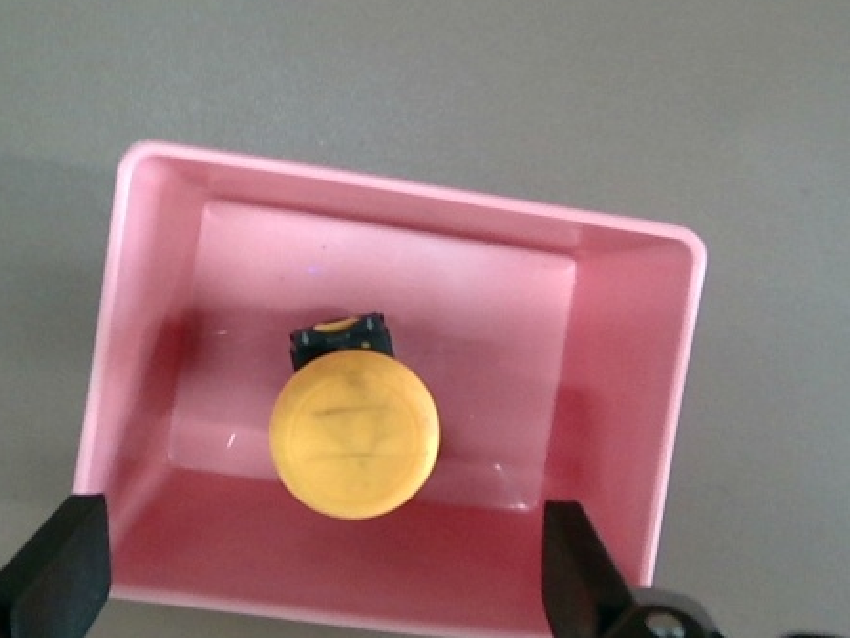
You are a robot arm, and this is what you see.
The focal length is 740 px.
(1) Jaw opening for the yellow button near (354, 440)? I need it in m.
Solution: roughly 0.038m
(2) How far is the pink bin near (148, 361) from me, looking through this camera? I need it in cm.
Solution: roughly 20.3cm
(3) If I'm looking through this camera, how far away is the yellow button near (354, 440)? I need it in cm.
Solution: roughly 16.6cm
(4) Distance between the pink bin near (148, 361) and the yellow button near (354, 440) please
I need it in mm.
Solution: roughly 70mm
